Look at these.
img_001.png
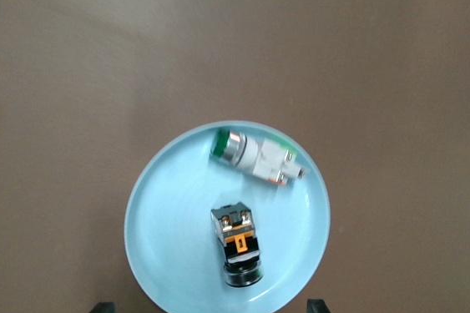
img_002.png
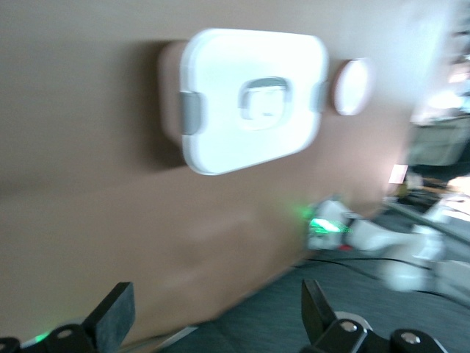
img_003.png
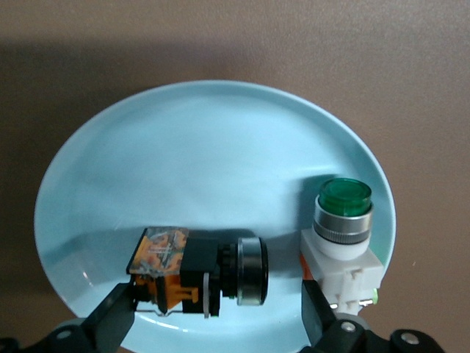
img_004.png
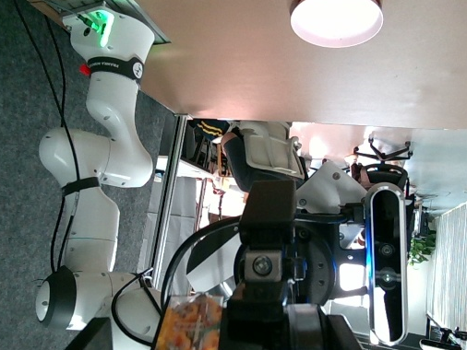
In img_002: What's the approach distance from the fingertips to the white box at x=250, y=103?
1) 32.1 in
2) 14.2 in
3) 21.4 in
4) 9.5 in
2

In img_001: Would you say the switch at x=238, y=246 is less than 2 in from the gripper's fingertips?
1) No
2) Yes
1

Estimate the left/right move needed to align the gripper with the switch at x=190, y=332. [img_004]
0.4 in to the left

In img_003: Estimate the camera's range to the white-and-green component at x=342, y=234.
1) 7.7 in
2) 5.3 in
2

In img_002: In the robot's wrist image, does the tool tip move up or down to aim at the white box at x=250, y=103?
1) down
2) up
2

